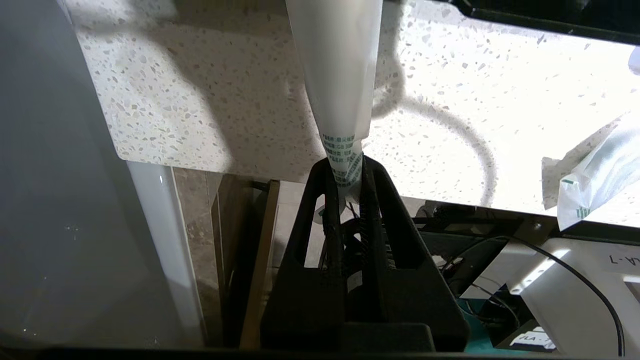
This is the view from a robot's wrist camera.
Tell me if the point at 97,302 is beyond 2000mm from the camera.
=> Nope.
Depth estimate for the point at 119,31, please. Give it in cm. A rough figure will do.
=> Its depth is about 18cm.
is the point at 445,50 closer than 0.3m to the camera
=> Yep.
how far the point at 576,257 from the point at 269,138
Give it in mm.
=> Approximately 455mm.
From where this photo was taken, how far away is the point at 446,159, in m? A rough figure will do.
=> I'd estimate 0.24m.
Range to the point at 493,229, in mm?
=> Close to 442mm.
